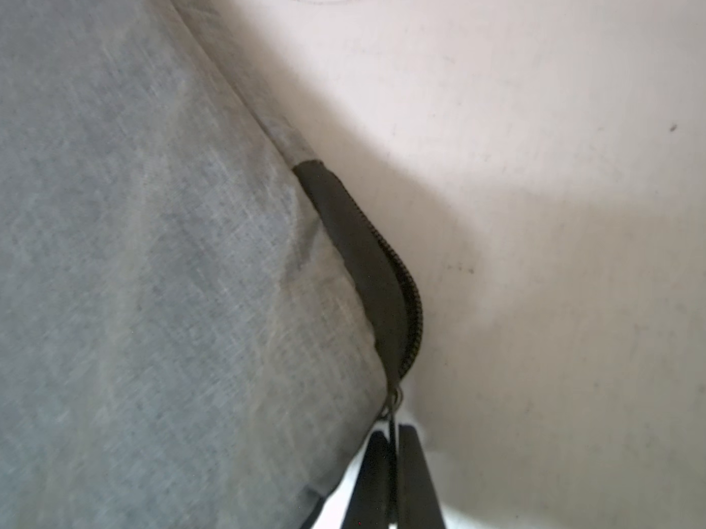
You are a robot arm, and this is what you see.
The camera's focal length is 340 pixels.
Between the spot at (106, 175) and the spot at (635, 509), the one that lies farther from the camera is the spot at (106, 175).
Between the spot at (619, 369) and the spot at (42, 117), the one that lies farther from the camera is the spot at (42, 117).
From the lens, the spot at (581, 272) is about 11.0 centimeters away.
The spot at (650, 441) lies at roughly 9.9 centimeters from the camera.
